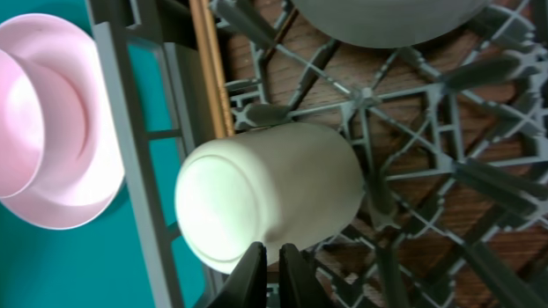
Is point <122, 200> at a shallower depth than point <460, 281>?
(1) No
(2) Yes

(1)

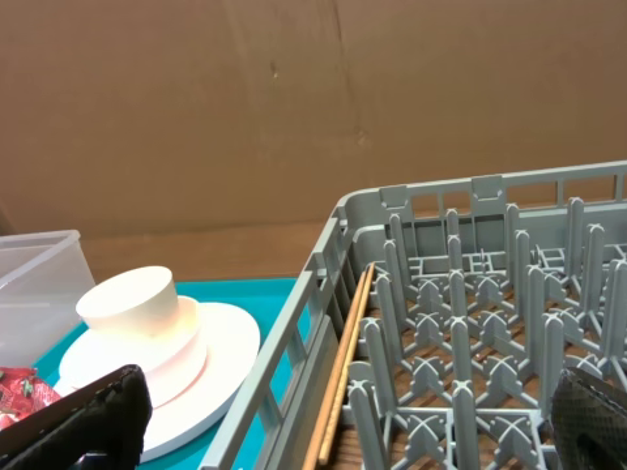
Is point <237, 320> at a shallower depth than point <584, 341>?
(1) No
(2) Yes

(1)

